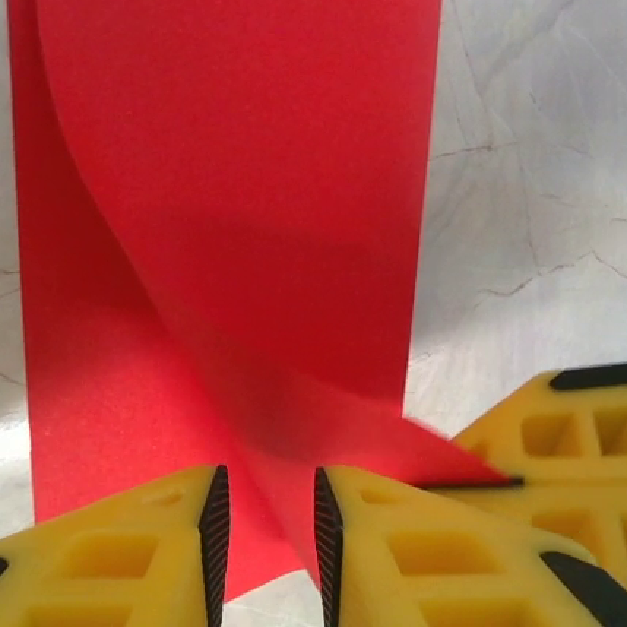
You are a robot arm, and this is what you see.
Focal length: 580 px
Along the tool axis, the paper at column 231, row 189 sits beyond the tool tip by 0.05 metres.
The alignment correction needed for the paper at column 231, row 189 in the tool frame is 0.01 metres to the left and 0.04 metres up.
